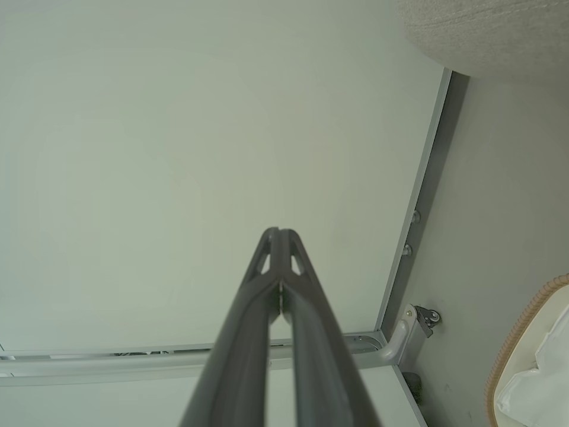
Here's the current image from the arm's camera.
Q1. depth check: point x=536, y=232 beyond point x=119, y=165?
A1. No.

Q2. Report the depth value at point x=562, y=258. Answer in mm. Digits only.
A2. 461

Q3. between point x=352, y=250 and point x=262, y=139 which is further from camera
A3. point x=352, y=250

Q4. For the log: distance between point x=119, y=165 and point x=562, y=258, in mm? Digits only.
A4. 813

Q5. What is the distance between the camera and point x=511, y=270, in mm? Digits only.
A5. 552

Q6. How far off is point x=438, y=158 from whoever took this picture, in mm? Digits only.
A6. 758

